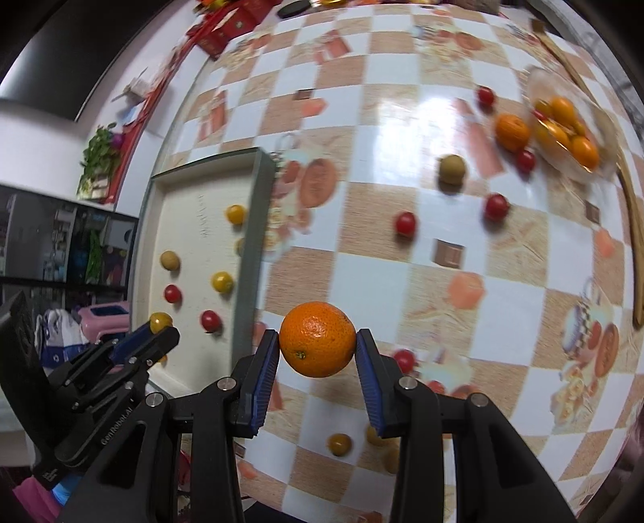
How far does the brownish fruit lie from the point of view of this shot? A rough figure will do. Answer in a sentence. The camera is 6 inches from the brownish fruit.
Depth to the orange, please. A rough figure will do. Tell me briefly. Approximately 4 inches.
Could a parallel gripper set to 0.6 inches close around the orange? No.
